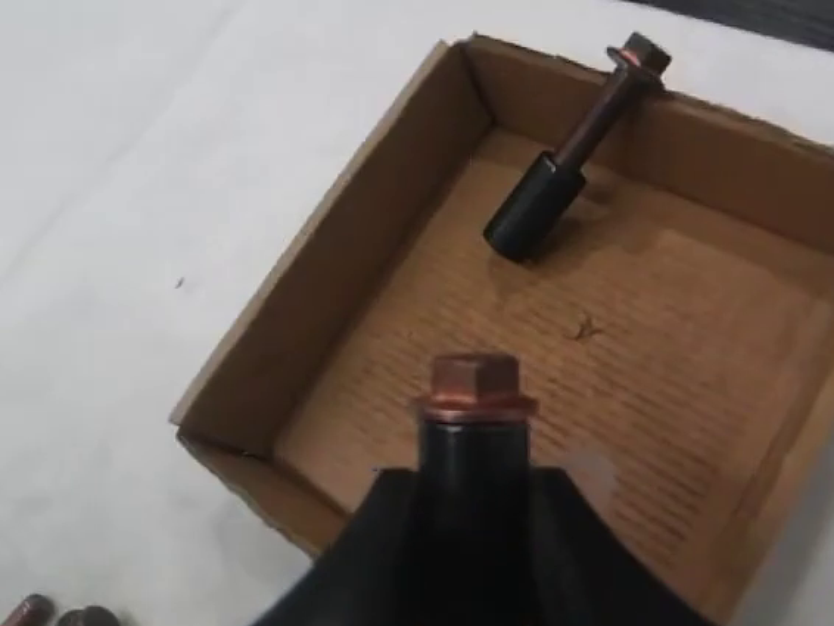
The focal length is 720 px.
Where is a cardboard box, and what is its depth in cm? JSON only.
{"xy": [338, 249], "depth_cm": 23.9}
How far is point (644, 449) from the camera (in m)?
0.21
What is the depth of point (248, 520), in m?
0.24
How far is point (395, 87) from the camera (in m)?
0.30
